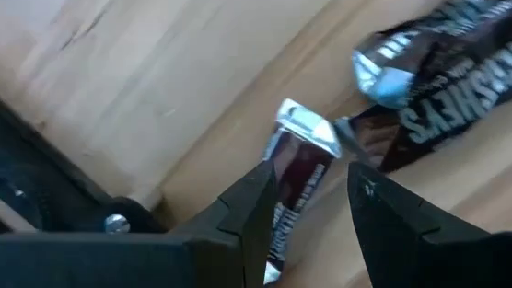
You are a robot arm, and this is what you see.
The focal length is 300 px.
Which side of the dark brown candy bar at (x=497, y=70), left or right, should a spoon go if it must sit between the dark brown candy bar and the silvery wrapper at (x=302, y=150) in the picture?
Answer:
Left.
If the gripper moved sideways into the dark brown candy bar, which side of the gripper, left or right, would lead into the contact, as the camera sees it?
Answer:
Right.
